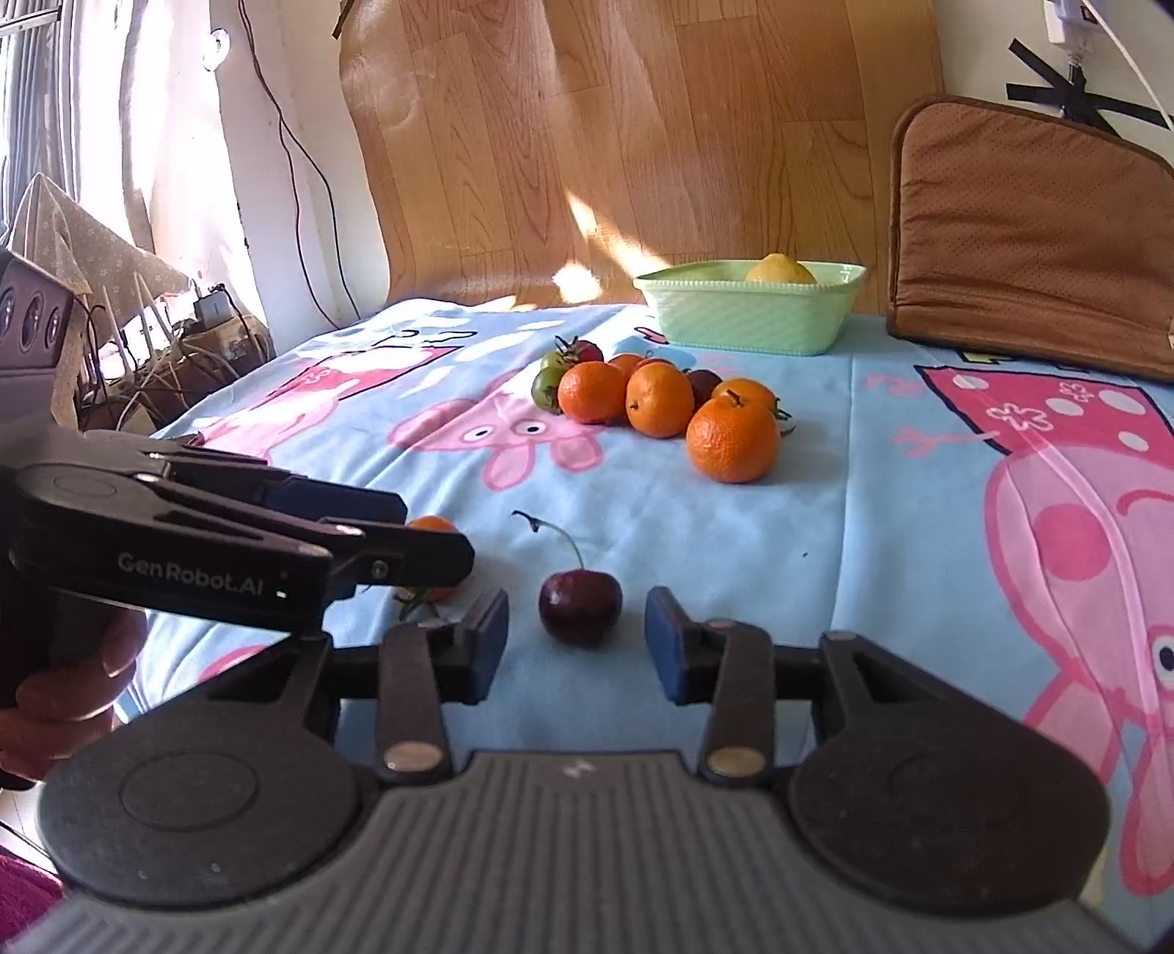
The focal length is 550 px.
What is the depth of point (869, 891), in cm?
3.4
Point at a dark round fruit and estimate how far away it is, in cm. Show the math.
Location: (580, 604)
Endpoints: (538, 601), (620, 614)
Span in pixels = √((620 − 538)² + (614 − 601)²) = 83 px
Actual span ≈ 2.5 cm
Depth = focal length × actual span / span in pixels = 550 × 2.5 / 83 = 16.6 cm
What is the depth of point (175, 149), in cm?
64.3
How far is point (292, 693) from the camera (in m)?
0.066
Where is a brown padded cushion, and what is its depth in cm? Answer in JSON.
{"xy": [996, 273], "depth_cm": 39.0}
